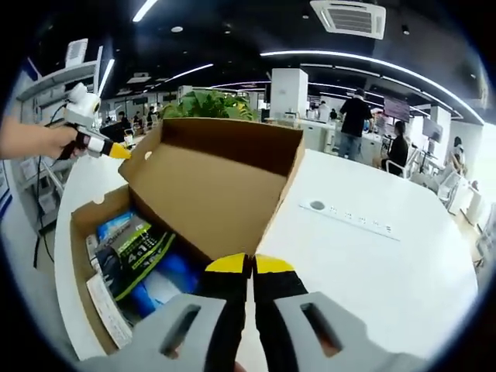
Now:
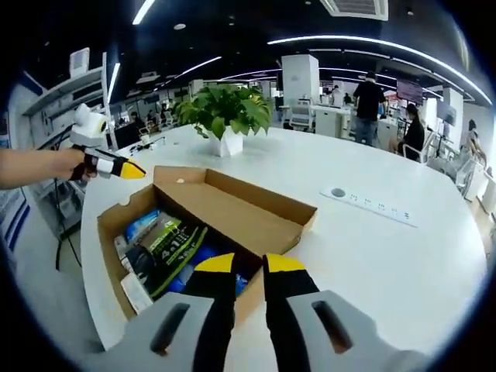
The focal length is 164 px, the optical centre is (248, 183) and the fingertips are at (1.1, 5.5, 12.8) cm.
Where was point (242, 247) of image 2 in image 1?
[206, 256]
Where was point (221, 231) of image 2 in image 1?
[187, 239]
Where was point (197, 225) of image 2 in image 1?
[165, 231]
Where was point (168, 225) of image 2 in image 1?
[139, 229]
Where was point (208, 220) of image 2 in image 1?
[176, 226]
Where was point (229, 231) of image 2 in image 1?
[197, 239]
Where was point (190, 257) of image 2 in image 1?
[156, 263]
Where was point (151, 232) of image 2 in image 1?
[122, 234]
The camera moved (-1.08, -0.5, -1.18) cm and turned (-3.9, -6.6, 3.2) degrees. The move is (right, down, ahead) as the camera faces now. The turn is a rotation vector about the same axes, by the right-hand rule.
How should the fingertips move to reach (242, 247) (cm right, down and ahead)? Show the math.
In image 1: (206, 256)
Lens distortion: small
Without the rotation = (206, 256) rotated by (3.9, 6.6, -3.2) degrees = (230, 243)
Shift in x = 230 - 242 = -12 px
Pixels from centre = 230 - 248 = -18 px
Depth = (focal length * move right - pixels from centre * move ahead) / shift = (164 * (-1.08) - (-18) * (-1.18)) / (-12) = (-177.12 - 21.24) / (-12) = -198.36 / (-12) = 16.5 cm
Right of the camera ≈ -0.7 cm
Down from the camera ≈ 6.9 cm
From the fingertips = (right, down, depth) - fingertips = (-0.7, 6.9, 16.5) - (1.1, 5.5, 12.8) = (-1.8, 1.4, 3.7) cm
Is that point where the fingertips would close? no
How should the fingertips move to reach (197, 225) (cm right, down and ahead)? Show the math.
In image 1: (165, 231)
Lens distortion: too large to triangulate
Estimated depth ≈ 22.3 cm
Right of the camera ≈ -7.4 cm
Down from the camera ≈ 6.2 cm
From the fingertips = (right, down, depth) - fingertips = (-7.4, 6.2, 22.3) - (1.1, 5.5, 12.8) = (-8.5, 0.7, 9.5) cm
Is that point where the fingertips would close? no
